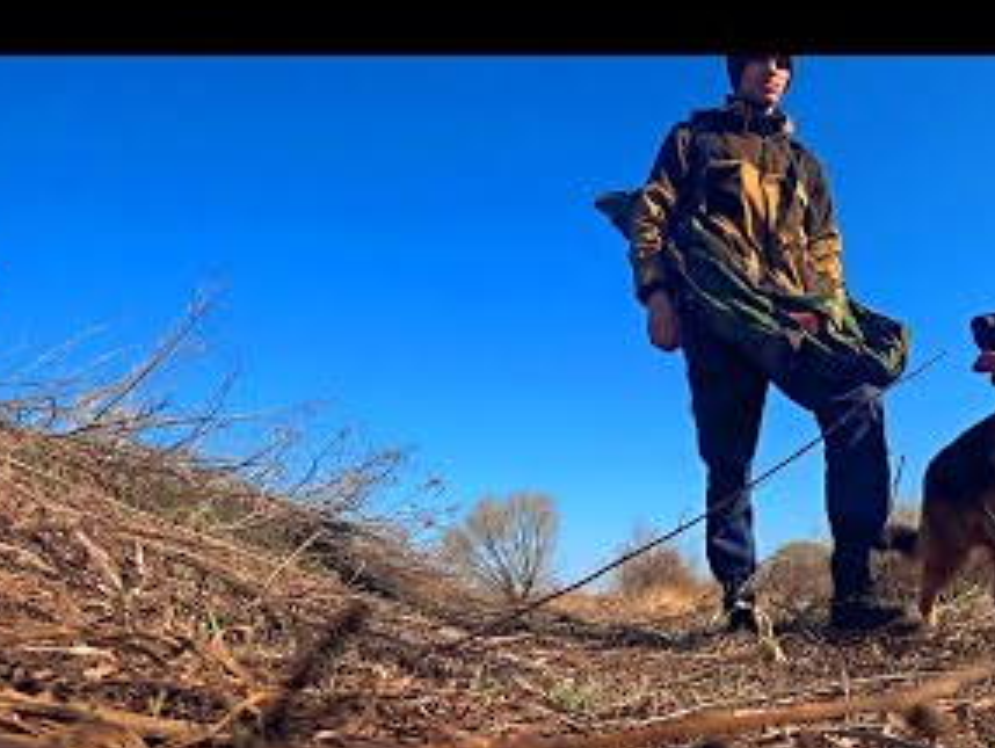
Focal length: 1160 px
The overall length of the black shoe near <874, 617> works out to 0.25 meters.
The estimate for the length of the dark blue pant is 0.90 meters.
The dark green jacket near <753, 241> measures 0.55 meters across.
